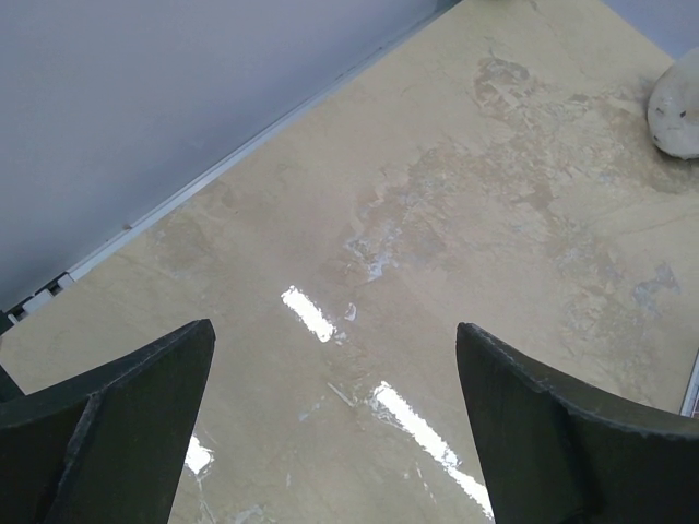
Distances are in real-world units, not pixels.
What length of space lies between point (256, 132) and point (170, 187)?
0.091 metres

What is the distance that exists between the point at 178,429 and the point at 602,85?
0.530m

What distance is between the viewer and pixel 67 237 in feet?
1.102

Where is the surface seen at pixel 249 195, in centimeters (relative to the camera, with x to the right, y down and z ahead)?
(-9.2, -6.0, 36.6)

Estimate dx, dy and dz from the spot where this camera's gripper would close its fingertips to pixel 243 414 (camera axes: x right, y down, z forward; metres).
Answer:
(-0.075, 0.085, 0.164)

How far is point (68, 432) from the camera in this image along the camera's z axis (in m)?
0.072

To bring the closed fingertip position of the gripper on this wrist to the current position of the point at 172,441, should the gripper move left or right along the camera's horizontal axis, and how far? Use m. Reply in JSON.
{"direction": "left", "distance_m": 0.042}

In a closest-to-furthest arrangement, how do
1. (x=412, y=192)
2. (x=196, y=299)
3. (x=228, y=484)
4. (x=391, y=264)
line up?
(x=228, y=484), (x=196, y=299), (x=391, y=264), (x=412, y=192)

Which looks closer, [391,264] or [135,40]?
[135,40]

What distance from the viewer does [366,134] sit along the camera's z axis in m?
0.402

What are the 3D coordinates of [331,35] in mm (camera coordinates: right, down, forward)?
(-24, -218, 401)

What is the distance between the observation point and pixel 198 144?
1.185 feet

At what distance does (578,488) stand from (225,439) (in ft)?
0.926

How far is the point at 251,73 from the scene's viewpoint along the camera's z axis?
0.351m

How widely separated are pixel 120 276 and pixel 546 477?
33.5 cm

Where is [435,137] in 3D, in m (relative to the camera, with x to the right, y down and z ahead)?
(0.076, -0.125, 0.412)

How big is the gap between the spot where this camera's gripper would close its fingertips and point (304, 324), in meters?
0.195

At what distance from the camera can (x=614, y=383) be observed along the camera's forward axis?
35.9cm

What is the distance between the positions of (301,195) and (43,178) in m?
0.186

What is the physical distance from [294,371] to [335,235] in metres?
0.118

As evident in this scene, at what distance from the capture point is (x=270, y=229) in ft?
1.179

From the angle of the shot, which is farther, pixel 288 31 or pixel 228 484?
pixel 288 31

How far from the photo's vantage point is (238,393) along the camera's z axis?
31.7 cm

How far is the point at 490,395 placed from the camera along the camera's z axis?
114 millimetres

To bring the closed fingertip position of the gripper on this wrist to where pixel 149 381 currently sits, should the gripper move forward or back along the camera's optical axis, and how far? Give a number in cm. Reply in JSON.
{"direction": "back", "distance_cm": 4.7}

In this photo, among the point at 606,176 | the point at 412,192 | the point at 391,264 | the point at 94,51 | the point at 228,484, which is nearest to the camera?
the point at 94,51

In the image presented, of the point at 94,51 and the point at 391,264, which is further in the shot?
the point at 391,264
